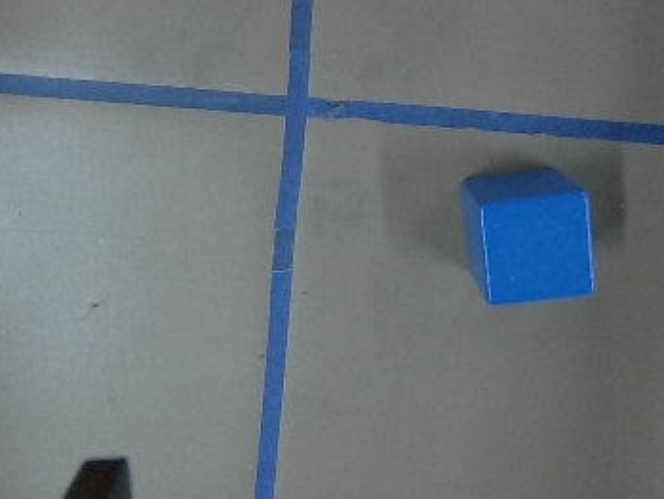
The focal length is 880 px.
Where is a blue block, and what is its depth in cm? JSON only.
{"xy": [526, 219], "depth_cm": 39.0}
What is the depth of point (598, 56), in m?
0.43
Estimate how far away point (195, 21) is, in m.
0.42
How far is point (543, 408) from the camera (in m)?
0.46
